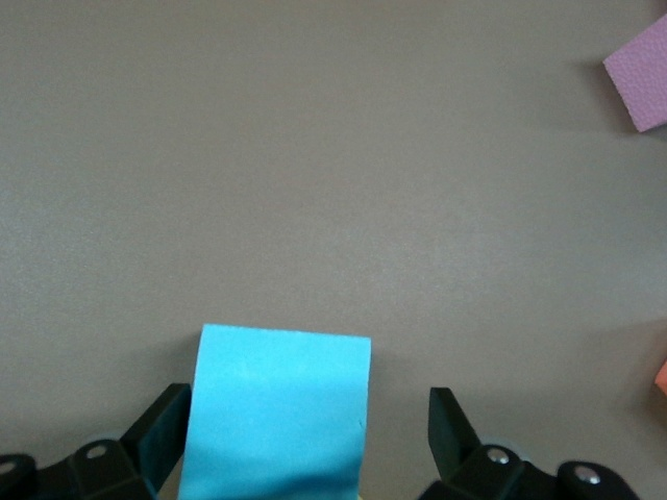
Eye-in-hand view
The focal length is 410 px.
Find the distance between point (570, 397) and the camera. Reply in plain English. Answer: 0.226 meters, roughly.
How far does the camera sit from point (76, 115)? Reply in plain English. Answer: The depth is 0.191 meters.
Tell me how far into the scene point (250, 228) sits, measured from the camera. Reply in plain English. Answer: About 0.201 meters from the camera.
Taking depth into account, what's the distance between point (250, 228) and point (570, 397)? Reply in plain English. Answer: ~0.200 meters
